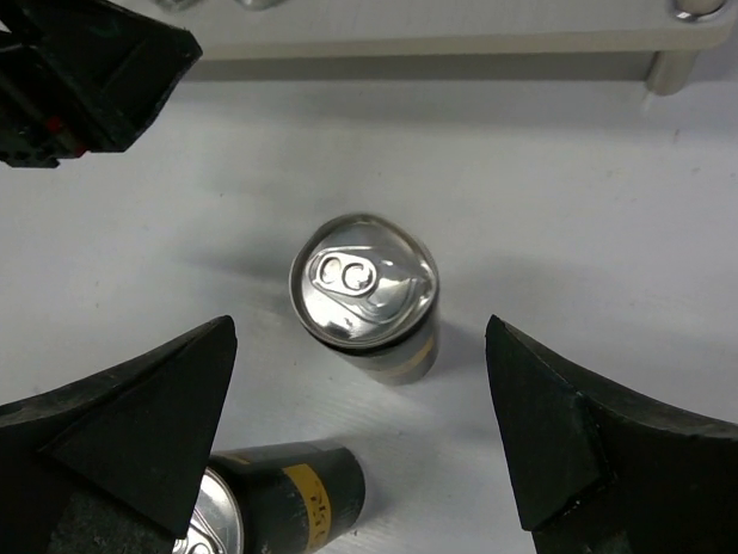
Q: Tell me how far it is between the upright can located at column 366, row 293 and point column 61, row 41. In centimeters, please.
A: 16.1 centimeters.
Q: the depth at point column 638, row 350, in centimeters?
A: 27.4 centimeters.
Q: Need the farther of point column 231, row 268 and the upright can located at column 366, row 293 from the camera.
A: Point column 231, row 268.
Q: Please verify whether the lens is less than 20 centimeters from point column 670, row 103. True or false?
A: False.
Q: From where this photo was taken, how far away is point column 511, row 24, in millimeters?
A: 294 millimeters.
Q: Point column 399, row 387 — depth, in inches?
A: 12.1 inches.
